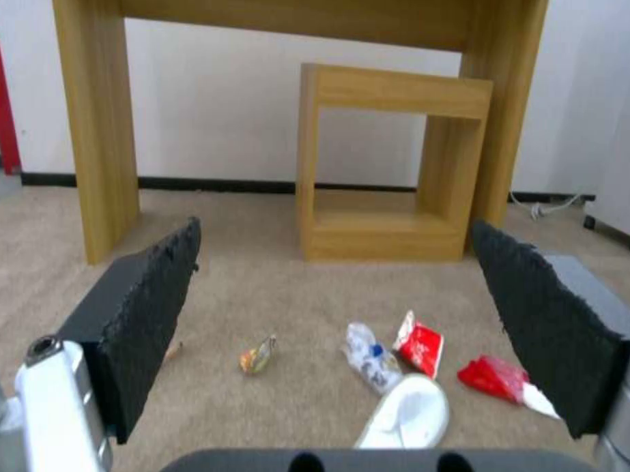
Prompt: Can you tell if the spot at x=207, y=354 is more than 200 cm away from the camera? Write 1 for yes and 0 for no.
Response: 0

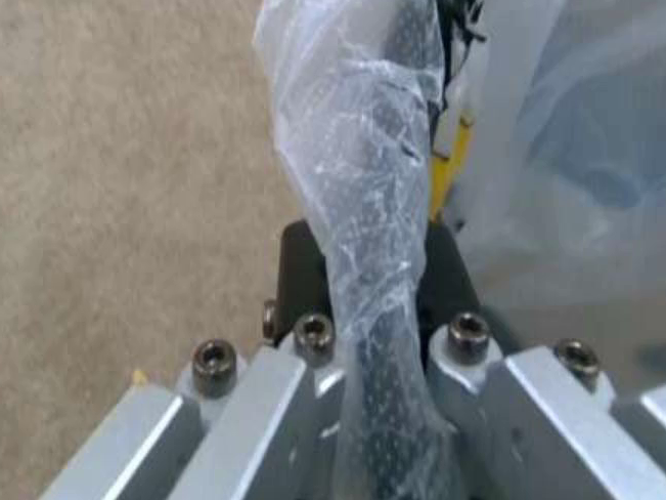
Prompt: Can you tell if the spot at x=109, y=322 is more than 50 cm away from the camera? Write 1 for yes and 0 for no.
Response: 0

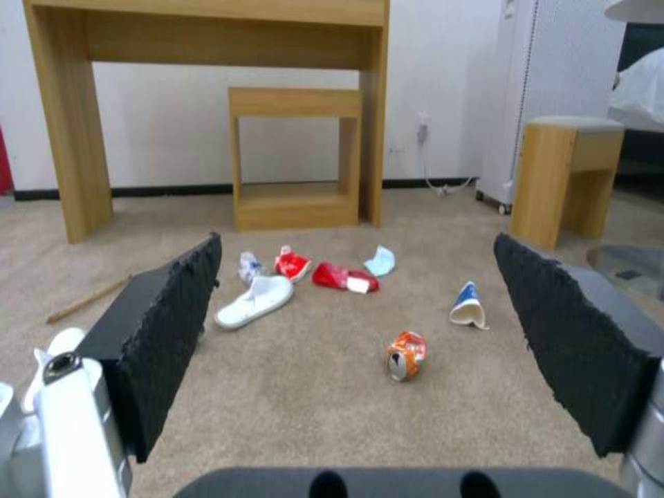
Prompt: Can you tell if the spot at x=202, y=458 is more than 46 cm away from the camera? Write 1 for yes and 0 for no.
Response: 1

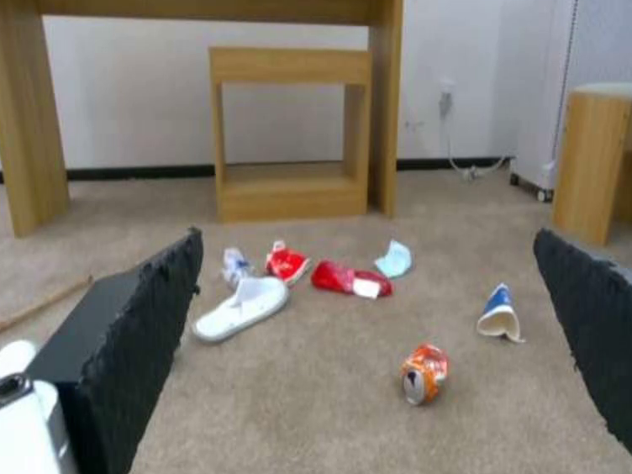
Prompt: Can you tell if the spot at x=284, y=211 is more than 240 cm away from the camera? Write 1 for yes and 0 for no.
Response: 0

